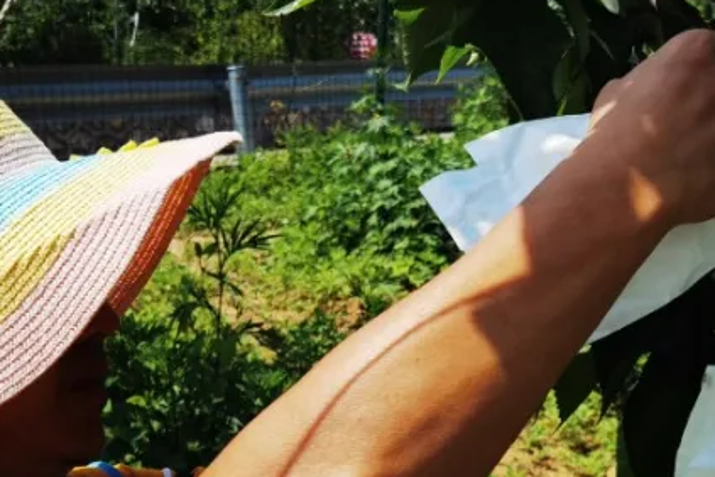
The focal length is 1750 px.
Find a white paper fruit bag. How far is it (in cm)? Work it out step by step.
Location: (538, 163)
Endpoints: (436, 176), (714, 268)
Span in the image = √((714 − 436)² + (268 − 176)²) = 293 px
Physical span ≈ 16.0 cm
Distance from the camera = focal length × physical span / span in the image = 1750 × 16.0 / 293 = 95.6 cm
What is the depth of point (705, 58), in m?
0.911
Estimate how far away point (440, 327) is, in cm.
85.4
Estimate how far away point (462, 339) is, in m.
0.849
